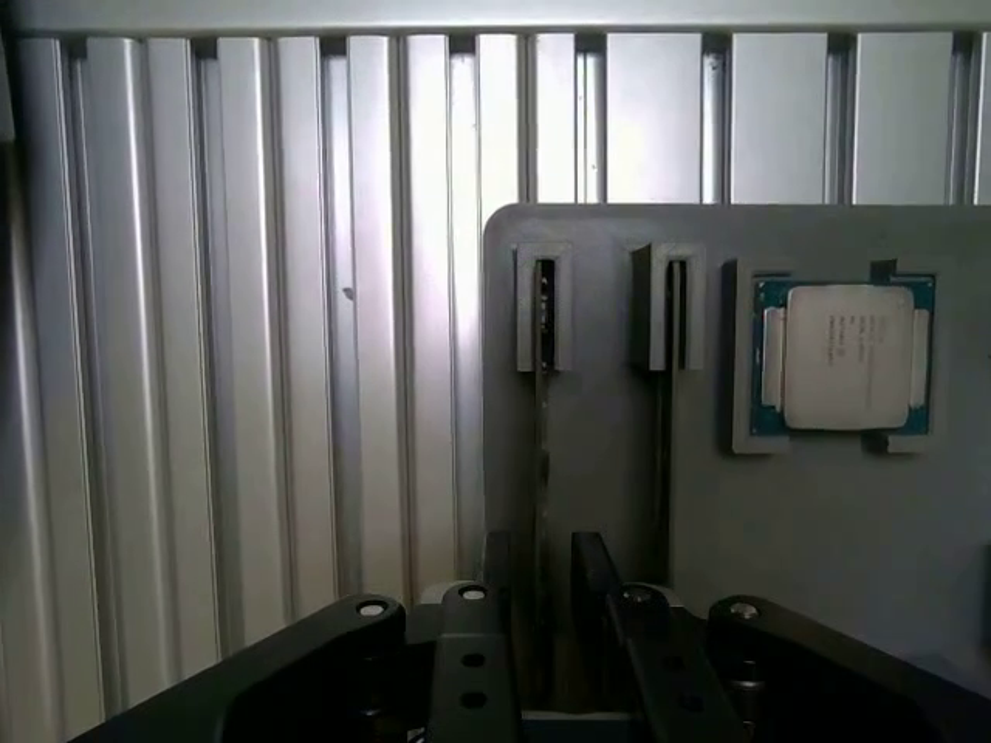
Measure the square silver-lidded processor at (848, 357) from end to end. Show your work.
Physical size ≈ 4.2 cm
Edge pixels: (848, 285), (848, 429)
Size in the image = 429 − 285 = 144 px
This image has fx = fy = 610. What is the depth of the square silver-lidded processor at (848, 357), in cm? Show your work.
Distance from the camera = focal length × physical size ÷ size in the image = 610 × 4.2 ÷ 144 = 17.8 cm
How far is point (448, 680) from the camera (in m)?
0.081
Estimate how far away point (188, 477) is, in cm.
19.9
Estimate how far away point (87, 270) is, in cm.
19.5
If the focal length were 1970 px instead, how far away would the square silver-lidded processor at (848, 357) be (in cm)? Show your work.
Distance from the camera = focal length × physical size ÷ size in the image = 1970 × 4.2 ÷ 144 = 57.5 cm
